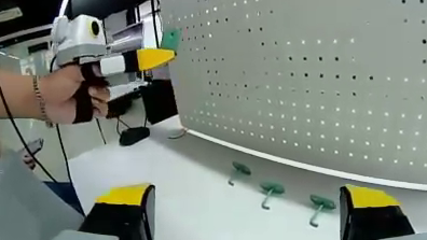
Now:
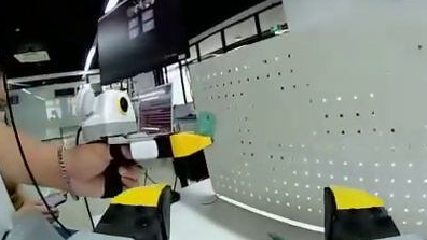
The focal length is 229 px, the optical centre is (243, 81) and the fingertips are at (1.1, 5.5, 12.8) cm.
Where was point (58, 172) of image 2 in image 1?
[33, 101]
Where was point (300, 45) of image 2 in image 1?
out of view
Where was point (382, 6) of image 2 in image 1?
out of view
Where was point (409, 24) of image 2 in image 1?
out of view
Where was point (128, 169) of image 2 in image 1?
[98, 90]
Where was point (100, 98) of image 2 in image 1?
[73, 23]
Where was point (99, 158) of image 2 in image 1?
[71, 80]
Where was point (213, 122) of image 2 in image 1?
[176, 37]
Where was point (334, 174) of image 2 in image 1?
[297, 116]
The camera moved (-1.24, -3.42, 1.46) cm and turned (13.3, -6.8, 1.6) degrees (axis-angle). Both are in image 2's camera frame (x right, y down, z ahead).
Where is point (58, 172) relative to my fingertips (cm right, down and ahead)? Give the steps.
In image 1: (33, 101)
Lens distortion: too large to triangulate
Estimated depth ≈ 20.5 cm
Right of the camera ≈ -23.9 cm
Down from the camera ≈ 11.8 cm
From the fingertips = (right, down, depth) − fingertips = (-23.9, 11.8, 20.5) − (1.1, 5.5, 12.8) = (-25.0, 6.3, 7.7) cm
Between the fingers? no
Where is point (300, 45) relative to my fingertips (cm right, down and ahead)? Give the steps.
In image 1: out of view, so can't triangulate
Estimated depth ≈ 35.2 cm
Right of the camera ≈ 9.0 cm
Down from the camera ≈ -5.7 cm
From the fingertips = (right, down, depth) − fingertips = (9.0, -5.7, 35.2) − (1.1, 5.5, 12.8) = (7.9, -11.2, 22.4) cm
Between the fingers? no
